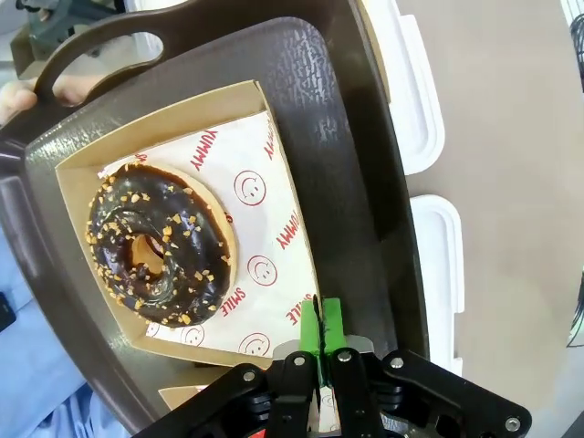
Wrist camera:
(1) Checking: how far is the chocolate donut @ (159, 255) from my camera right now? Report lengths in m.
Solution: 0.161m
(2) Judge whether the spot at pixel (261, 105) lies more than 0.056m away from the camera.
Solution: Yes
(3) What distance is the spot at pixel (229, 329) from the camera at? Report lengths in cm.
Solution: 17.2cm
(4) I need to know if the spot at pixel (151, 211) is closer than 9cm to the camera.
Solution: No
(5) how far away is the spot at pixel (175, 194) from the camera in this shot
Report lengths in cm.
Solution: 14.1cm
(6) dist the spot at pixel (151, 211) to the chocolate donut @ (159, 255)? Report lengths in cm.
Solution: 2.8cm
